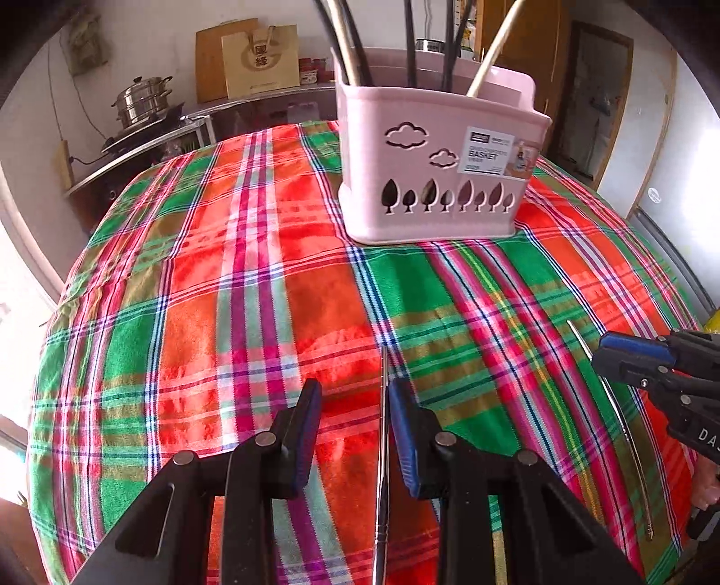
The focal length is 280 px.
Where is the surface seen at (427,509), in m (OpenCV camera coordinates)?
(0.030, 0.082, 0.093)

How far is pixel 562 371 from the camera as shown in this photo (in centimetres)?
12.8

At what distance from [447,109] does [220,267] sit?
17.6 centimetres

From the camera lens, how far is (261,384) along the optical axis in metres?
0.126

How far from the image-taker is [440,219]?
0.612ft

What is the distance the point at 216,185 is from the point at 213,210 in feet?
0.207

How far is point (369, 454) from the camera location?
108 mm

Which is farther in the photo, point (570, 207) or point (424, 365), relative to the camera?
point (570, 207)

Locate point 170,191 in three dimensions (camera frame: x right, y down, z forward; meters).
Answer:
(-0.236, -0.157, 0.267)

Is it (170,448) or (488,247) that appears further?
(488,247)

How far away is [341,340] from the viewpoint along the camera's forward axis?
0.142 m

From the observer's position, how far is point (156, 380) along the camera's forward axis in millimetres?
124

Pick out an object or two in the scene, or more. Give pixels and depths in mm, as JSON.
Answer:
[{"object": "plaid counter", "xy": [269, 270], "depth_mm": 170}]

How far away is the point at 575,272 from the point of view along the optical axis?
0.581 feet

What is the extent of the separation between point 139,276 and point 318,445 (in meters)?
0.193

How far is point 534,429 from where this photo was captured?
11.0 cm

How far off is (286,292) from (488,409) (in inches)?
5.04

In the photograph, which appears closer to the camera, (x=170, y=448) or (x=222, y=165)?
(x=170, y=448)
